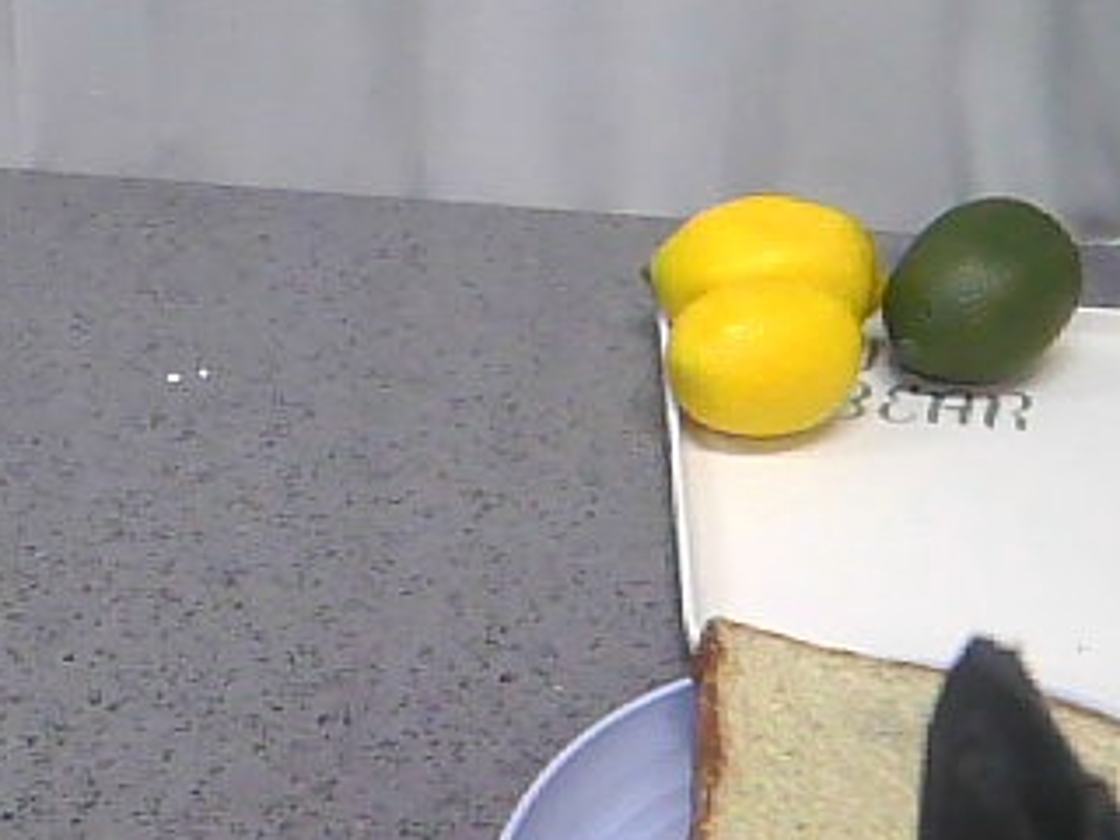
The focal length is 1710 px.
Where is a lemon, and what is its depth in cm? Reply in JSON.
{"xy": [768, 351], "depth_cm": 59.7}
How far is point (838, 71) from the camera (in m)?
0.763
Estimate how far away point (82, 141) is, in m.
0.788
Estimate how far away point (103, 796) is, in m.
0.457
